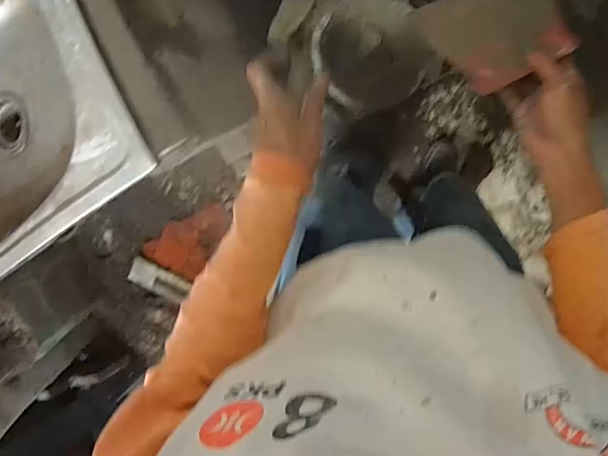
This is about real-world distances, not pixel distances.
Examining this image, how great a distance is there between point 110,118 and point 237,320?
0.973ft

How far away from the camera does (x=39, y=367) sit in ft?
4.442

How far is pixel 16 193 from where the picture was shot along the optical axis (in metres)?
0.799

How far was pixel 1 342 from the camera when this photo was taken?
46.68 inches

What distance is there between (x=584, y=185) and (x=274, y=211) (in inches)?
12.09

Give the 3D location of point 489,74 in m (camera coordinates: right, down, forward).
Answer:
(0.194, -0.161, 0.480)

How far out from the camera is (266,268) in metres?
0.466

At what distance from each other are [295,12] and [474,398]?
1.476ft

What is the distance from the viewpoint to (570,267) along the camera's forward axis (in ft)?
1.461

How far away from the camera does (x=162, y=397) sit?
15.31 inches

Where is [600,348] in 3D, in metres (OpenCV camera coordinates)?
(0.267, 0.119, 0.390)

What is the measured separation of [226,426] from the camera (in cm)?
29.2

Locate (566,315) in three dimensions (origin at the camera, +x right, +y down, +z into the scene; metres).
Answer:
(0.255, 0.092, 0.438)

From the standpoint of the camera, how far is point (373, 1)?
43.85 inches

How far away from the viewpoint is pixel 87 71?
548 millimetres
